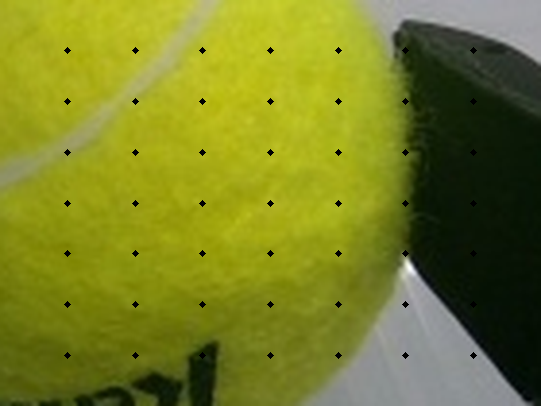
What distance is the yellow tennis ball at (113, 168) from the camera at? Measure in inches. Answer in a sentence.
The yellow tennis ball at (113, 168) sits about 3.1 inches away.
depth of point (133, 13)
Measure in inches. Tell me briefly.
Roughly 3.1 inches from the viewpoint.
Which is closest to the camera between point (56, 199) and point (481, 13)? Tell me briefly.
Looks like point (56, 199).
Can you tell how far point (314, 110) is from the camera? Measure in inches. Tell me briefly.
3.5 inches from the camera.
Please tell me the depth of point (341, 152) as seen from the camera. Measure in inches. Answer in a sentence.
The depth is 3.6 inches.
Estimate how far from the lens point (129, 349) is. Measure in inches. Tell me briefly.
Roughly 3.2 inches from the viewpoint.
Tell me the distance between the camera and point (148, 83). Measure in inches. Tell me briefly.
About 3.1 inches.
